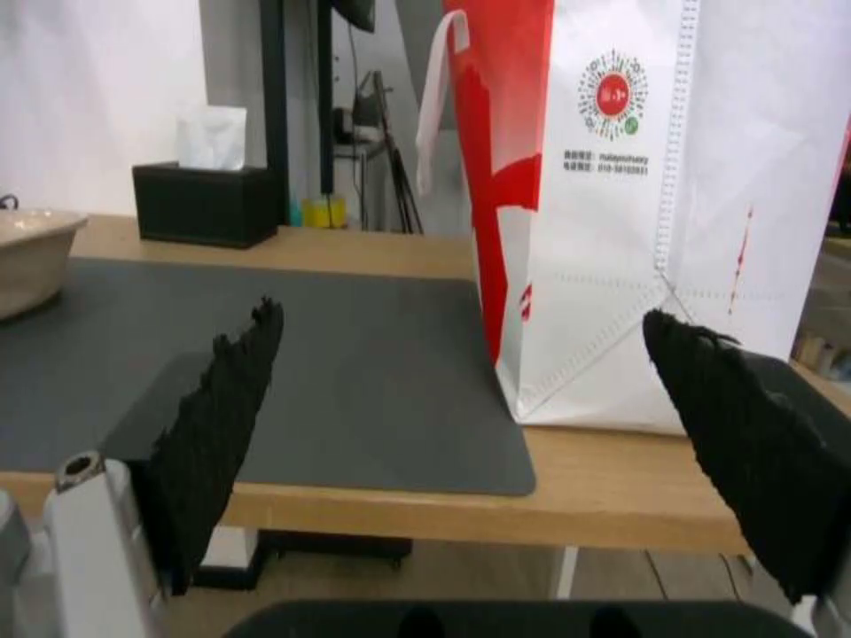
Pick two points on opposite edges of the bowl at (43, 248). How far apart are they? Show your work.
True size: about 11.5 cm
Endpoints: (43, 209), (43, 302)
Apparent size = 302 - 209 = 93 px
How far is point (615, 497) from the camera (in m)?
0.308
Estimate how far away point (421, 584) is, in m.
1.200
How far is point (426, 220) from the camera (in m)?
3.158
